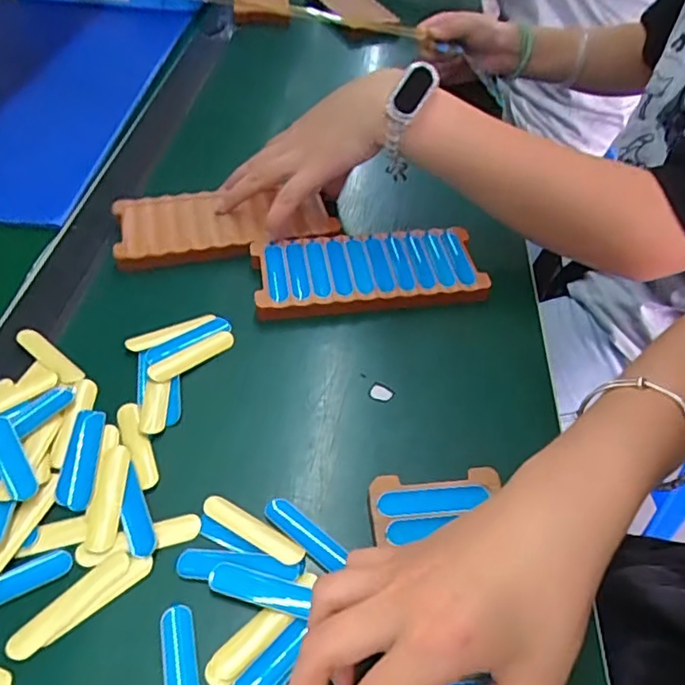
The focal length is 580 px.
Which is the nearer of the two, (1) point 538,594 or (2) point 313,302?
(1) point 538,594

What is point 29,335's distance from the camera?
15.62 inches

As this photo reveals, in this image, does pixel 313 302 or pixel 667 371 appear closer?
pixel 667 371

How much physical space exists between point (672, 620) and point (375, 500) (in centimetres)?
22.7

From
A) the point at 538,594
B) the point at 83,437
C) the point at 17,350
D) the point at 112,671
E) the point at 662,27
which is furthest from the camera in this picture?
the point at 662,27

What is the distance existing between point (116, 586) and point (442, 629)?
0.171 metres

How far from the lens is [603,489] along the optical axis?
24.9 centimetres

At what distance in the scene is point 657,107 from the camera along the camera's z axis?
0.632 meters

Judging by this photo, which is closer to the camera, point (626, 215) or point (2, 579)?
point (2, 579)

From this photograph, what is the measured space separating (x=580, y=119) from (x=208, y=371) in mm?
826

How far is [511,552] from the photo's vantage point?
230 millimetres

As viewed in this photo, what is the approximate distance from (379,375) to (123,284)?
20.4 cm

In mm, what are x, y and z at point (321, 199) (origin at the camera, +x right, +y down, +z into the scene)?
(-18, -121, 492)

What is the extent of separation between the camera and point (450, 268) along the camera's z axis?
43.6 centimetres

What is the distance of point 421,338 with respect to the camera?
1.405 ft

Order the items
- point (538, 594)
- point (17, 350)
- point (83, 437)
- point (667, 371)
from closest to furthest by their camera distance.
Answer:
point (538, 594) < point (667, 371) < point (83, 437) < point (17, 350)

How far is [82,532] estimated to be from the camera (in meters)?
0.313

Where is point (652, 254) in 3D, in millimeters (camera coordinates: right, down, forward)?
(229, -65, 424)

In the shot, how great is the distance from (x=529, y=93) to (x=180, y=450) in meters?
0.827

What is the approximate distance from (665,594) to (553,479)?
0.229 m

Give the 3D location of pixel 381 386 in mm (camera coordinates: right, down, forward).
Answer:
(26, 30, 386)

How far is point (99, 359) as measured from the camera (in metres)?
0.389

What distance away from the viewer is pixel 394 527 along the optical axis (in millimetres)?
307
